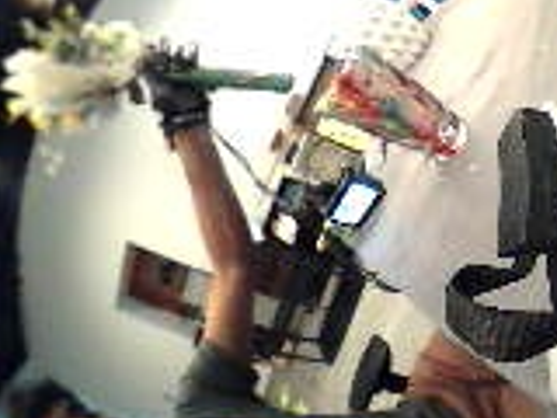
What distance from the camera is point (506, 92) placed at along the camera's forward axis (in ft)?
0.916

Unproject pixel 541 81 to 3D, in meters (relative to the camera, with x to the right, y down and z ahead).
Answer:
(0.334, -0.166, 0.212)

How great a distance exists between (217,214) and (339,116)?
10.87 inches

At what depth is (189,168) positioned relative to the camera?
19.46 inches

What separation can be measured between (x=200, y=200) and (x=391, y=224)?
14.88 inches

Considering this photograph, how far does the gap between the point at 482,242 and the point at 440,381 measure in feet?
1.085

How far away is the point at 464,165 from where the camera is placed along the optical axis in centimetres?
34.5

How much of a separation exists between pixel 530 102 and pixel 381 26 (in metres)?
0.498

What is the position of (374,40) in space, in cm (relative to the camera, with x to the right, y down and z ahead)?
(23.5, -46.0, 60.8)

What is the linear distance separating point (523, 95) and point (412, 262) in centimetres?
31.9

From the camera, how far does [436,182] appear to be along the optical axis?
408 mm

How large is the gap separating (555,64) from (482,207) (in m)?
0.229

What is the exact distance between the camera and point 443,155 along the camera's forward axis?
386mm

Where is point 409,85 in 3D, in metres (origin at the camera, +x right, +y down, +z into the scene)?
(0.182, -0.181, 0.331)

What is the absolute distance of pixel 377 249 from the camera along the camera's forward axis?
0.551 meters

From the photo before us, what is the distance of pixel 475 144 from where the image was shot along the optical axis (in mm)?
331

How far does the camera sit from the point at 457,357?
15.68 inches

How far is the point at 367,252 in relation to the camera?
596 millimetres
